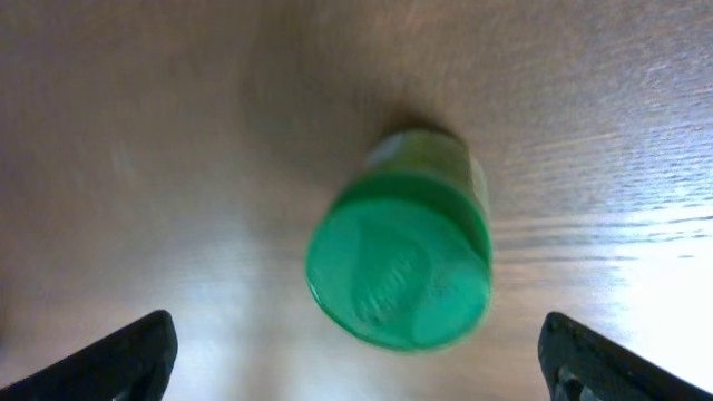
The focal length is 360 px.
Looking down the gripper's axis, how far ahead of the tips is the green-lidded jar @ [399, 254]? A rough figure will do.
=> around 1 inch
For the next grasp on the green-lidded jar @ [399, 254], shift left or shift right?
=> right
